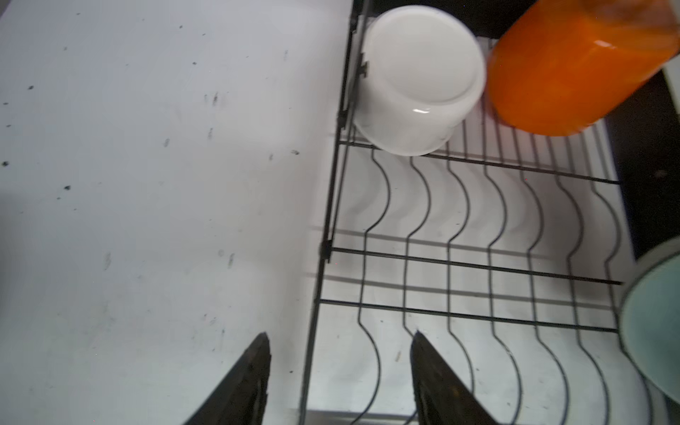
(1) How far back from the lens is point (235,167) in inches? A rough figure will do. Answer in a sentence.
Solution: The scene depth at point (235,167) is 9 inches.
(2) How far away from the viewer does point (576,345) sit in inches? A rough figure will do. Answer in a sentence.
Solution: From the viewpoint of this photo, point (576,345) is 8 inches away.
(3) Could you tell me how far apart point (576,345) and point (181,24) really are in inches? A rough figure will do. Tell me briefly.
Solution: Straight-line distance, point (576,345) to point (181,24): 19 inches.
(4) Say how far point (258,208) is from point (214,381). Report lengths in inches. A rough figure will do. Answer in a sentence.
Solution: The Euclidean distance from point (258,208) to point (214,381) measures 5 inches.
